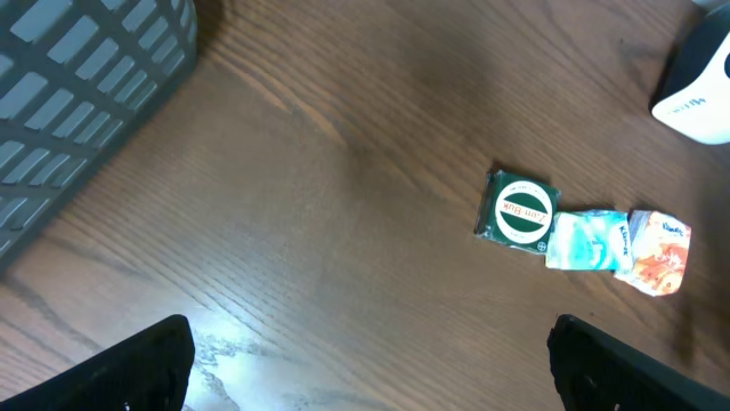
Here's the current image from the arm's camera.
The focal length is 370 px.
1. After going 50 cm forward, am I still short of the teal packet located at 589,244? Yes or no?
No
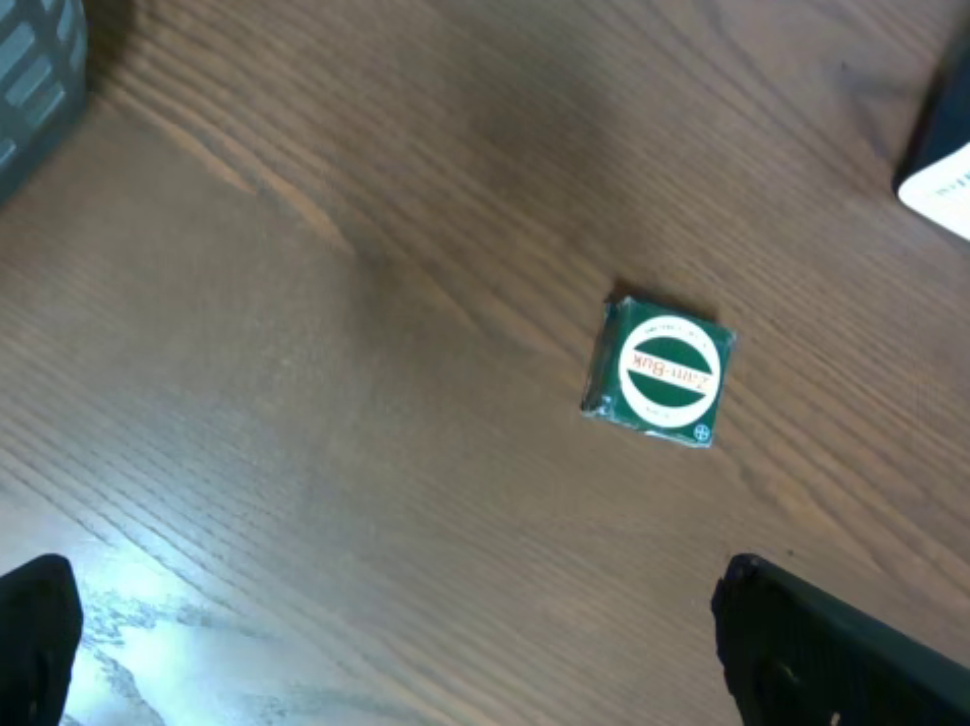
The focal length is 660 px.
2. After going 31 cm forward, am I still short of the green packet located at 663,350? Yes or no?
No
